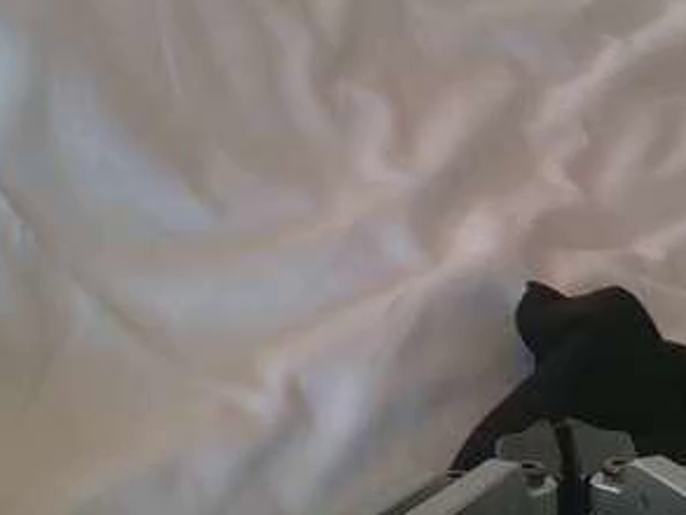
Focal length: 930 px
**Question:** How far is point (469, 43) from where the picture was taken? [centimetres]
**Answer:** about 55.8 cm

**Question:** How far is point (216, 499) from where the picture was taken? [centimetres]
**Answer:** about 26.2 cm

**Question:** How far is point (424, 181) from where the picture was taken? [centimetres]
**Answer:** about 41.3 cm

**Question:** How far is point (455, 387) from where the picture was taken? [centimetres]
**Answer:** about 32.5 cm

**Question:** How far is point (326, 361) from where the picture was taken? [centimetres]
**Answer:** about 31.0 cm

**Question:** How far is point (232, 57) from where the picture was taken? [centimetres]
**Answer:** about 40.1 cm

**Question:** Let me know the depth of point (279, 66). [centimetres]
**Answer:** about 41.9 cm

